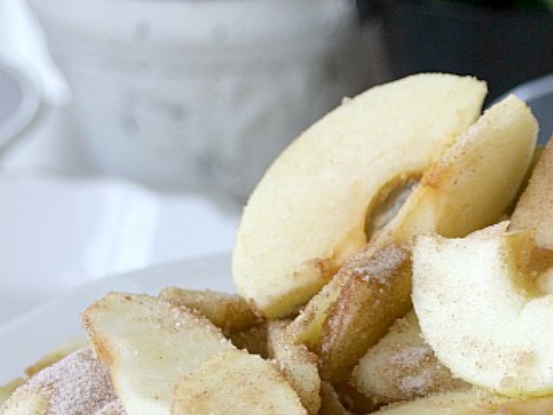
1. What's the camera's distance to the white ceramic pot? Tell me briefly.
Looks like 86.5cm.
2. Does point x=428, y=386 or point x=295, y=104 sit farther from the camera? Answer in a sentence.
Point x=295, y=104 is further.
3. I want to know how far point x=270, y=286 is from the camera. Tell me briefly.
Looks like 59.5cm.
